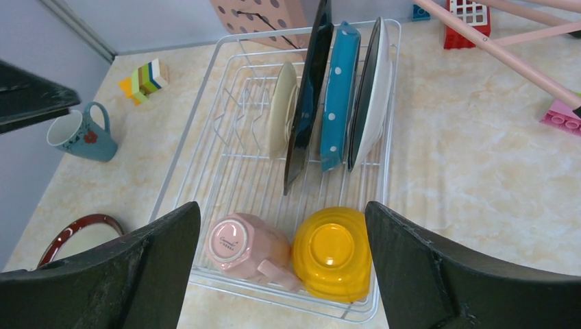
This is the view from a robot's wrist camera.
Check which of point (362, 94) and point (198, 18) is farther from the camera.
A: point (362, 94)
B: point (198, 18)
B: point (198, 18)
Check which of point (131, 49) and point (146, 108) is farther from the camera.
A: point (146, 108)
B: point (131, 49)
B: point (131, 49)
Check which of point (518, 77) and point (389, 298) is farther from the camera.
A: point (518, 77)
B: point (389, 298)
A: point (518, 77)
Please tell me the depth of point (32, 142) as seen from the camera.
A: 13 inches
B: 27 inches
B: 27 inches
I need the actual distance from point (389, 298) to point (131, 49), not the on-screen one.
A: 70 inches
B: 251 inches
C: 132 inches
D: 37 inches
D: 37 inches
